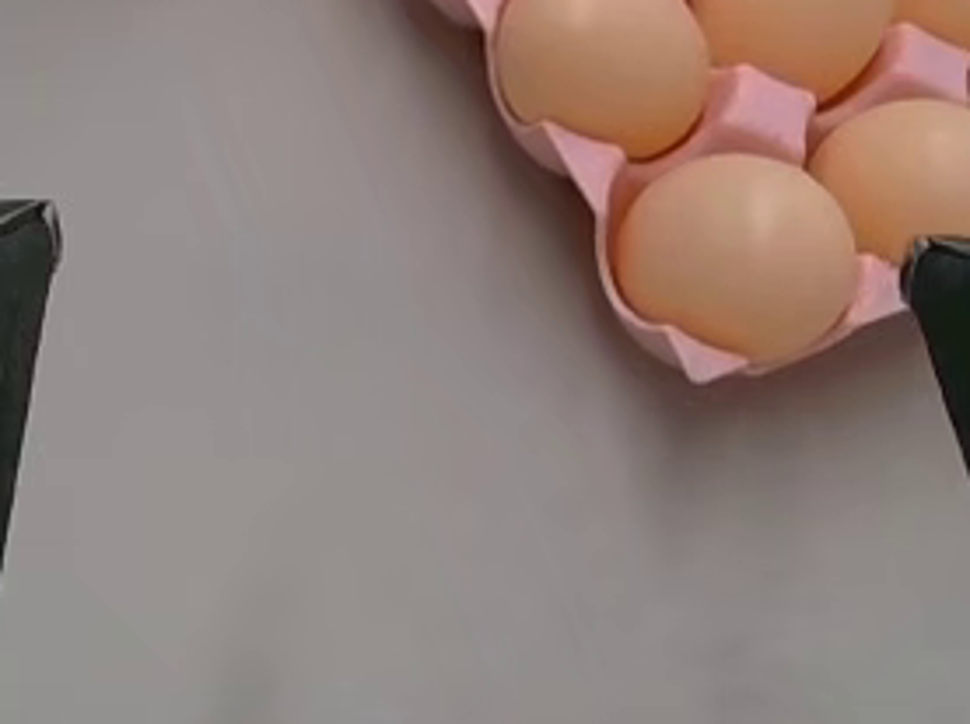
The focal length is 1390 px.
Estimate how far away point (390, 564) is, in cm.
21.7
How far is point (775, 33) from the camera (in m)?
0.277
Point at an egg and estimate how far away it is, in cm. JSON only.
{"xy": [733, 250], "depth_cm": 23.5}
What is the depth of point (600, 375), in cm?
25.0
